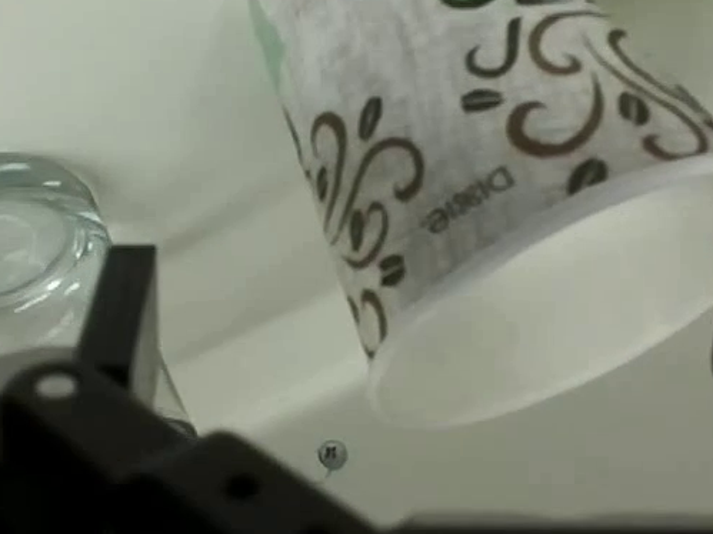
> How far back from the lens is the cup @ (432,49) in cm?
19.7
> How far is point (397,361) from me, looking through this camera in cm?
19.5
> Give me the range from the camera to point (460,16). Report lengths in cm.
19.9
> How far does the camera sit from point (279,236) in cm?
36.0
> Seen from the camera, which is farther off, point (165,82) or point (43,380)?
point (165,82)
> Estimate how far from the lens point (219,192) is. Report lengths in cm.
32.3
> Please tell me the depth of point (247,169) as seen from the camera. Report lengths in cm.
31.8
